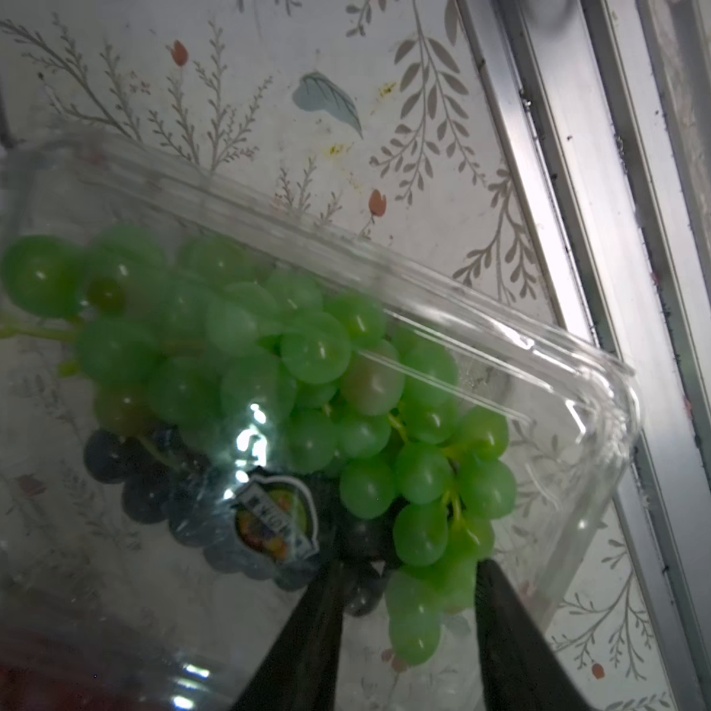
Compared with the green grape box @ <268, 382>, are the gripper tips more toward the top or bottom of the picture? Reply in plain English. The gripper tips are closer to the bottom edge than the green grape box @ <268, 382>.
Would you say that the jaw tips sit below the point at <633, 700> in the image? No.
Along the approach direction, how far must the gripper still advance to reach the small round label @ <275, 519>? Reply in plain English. Projected onto the approach axis, the distance from the fingertips to the small round label @ <275, 519> comes to 2.5 cm.
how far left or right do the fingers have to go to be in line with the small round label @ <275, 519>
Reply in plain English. The lateral offset of the small round label @ <275, 519> from the gripper fingertips is 4.0 cm to the left.
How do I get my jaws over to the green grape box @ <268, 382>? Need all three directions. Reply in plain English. In the end effector's own frame, reaching the green grape box @ <268, 382> takes a move of 3.6 cm to the left, 3.6 cm up and 2.6 cm forward.
